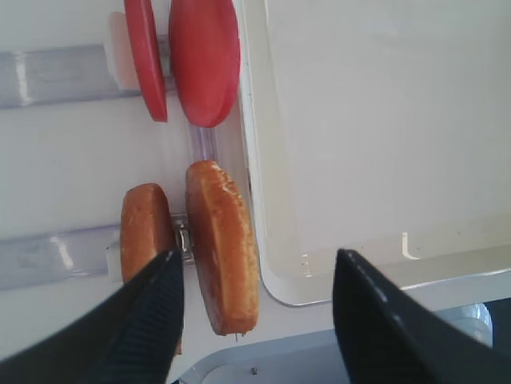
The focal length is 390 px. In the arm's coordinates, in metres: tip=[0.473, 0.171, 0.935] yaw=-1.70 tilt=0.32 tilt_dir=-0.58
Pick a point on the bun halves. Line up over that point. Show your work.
Bun halves: pixel (222, 244)
Going straight down, the gripper lands at: (238, 225)
Offset right in the picture: about -0.008 m
Offset up in the picture: about -0.008 m
Picture right, in the arm's axes = (cos(yaw), sin(yaw)) = (cos(-1.70), sin(-1.70)) = (-0.129, -0.992)
Picture up, in the arm's axes = (-sin(yaw), cos(yaw)) = (0.992, -0.129)
Move = offset right * picture right + offset up * picture up = -0.008 * (-0.129, -0.992) + (-0.008) * (0.992, -0.129) = (-0.007, 0.009) m
Goal = tip + move = (0.473, 0.171) + (-0.007, 0.009) = (0.466, 0.180) m
Length of the move = sqrt((-0.007)^2 + 0.009^2) = 0.011 m
Lined up before the move (within 0.02 m)? 0.011 < 0.02, so yes
